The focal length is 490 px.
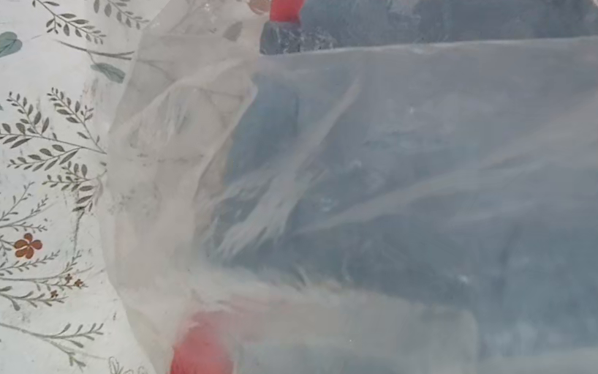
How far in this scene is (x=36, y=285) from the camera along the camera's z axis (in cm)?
30.9

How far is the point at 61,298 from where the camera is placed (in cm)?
30.5

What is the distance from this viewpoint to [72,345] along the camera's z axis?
296mm

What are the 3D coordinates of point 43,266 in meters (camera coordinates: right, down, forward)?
(-0.141, 0.042, 0.313)

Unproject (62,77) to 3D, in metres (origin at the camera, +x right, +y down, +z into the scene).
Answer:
(-0.150, -0.068, 0.351)

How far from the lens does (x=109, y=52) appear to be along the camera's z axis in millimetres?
353

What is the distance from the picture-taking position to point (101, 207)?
318 mm

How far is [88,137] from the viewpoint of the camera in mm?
335

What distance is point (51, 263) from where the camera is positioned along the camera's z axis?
31.2 cm

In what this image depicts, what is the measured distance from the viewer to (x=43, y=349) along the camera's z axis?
298 mm

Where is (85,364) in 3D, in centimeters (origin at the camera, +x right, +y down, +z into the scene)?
(-11.0, 8.8, 29.2)

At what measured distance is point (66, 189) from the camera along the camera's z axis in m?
0.33
